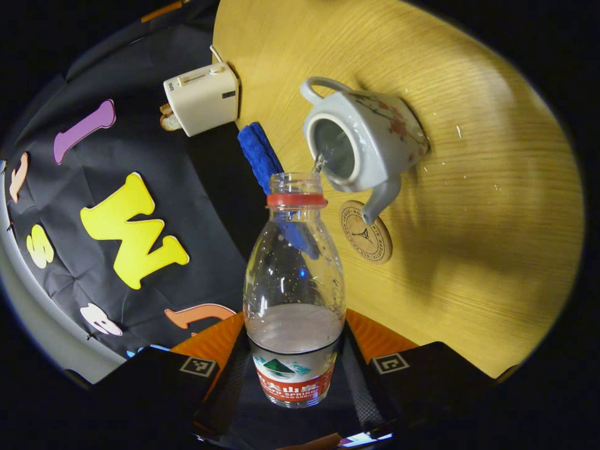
Measured from the camera, the spot at (247, 177) is 0.61 meters away.
Measured from the camera, the spot at (220, 167) is 0.58 meters away.
Measured from the camera, the spot at (284, 180) is 0.10 meters away.
Measured from the camera, the spot at (233, 242) is 0.62 meters away.
Measured from the camera, the spot at (215, 184) is 0.58 meters away.
